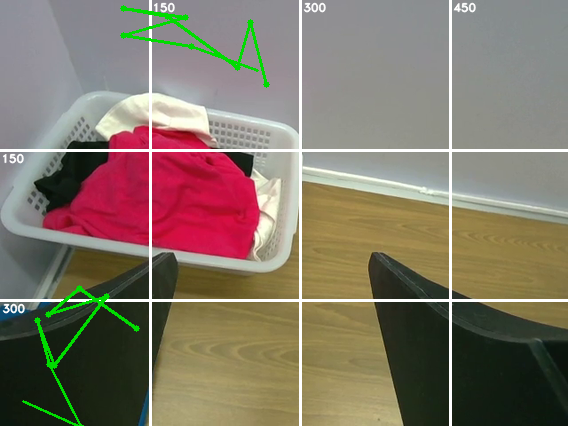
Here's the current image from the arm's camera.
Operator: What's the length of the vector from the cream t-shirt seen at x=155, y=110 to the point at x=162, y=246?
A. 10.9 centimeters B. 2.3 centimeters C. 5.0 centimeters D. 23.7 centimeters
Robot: D. 23.7 centimeters
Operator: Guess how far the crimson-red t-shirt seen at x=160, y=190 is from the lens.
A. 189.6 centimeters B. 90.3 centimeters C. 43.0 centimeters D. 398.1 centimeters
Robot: C. 43.0 centimeters
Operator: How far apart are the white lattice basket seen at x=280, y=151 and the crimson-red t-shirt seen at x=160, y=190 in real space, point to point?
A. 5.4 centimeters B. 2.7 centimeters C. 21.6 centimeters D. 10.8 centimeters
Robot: C. 21.6 centimeters
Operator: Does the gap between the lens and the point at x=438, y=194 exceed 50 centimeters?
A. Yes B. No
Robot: A. Yes
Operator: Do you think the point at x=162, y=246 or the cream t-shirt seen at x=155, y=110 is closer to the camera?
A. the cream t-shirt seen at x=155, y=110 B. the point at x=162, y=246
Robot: B. the point at x=162, y=246
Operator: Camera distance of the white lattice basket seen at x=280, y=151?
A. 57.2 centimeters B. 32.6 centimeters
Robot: A. 57.2 centimeters
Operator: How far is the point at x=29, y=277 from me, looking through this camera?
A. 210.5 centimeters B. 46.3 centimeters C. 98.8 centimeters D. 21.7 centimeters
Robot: B. 46.3 centimeters
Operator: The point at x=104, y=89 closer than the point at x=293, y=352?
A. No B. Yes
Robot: A. No
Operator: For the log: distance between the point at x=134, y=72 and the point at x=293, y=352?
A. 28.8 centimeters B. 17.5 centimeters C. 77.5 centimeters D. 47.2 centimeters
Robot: D. 47.2 centimeters
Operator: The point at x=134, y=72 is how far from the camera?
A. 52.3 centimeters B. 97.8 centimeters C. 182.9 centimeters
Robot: A. 52.3 centimeters
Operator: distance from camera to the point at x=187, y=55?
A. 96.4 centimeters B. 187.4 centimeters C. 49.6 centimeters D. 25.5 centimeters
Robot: C. 49.6 centimeters
